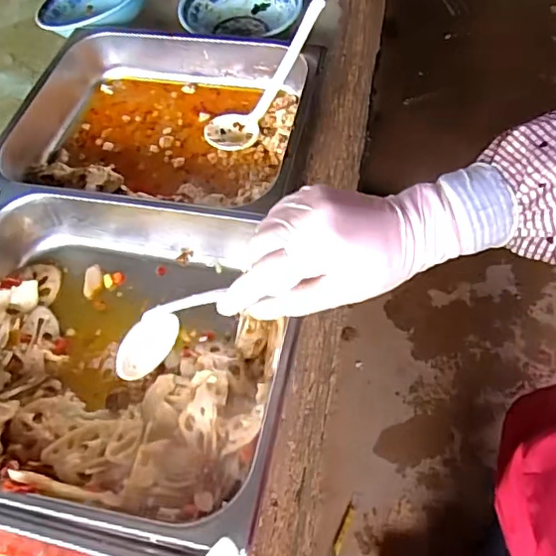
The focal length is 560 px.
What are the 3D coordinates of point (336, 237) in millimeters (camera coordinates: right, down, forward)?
(36, -26, 337)

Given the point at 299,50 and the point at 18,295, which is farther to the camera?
the point at 299,50

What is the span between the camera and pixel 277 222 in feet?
1.186

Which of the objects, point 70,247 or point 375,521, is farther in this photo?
point 375,521

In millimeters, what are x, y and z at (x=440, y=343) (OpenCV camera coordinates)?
(433, 164, 1499)

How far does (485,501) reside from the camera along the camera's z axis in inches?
49.42

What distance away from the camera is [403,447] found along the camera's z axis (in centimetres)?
132.8

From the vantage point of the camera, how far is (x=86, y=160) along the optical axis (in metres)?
0.657

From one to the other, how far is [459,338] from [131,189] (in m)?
1.112

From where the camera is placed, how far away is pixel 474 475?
127.7 cm

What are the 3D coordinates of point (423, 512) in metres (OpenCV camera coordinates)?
(0.314, 0.489, 1.260)

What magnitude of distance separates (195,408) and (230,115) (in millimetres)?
344

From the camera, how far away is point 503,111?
1.955m

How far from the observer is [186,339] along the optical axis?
0.533 meters

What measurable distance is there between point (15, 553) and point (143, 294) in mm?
223

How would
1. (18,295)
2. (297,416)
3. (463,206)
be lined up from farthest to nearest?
(297,416) > (18,295) > (463,206)

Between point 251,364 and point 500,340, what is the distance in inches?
44.23

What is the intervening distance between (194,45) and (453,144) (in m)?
1.422

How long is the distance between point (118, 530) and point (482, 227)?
1.029ft

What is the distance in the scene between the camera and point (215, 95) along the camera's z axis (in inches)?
27.44

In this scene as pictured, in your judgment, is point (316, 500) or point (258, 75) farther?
point (316, 500)

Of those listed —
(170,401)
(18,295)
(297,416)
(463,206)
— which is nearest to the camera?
(463,206)

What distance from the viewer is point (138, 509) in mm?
436
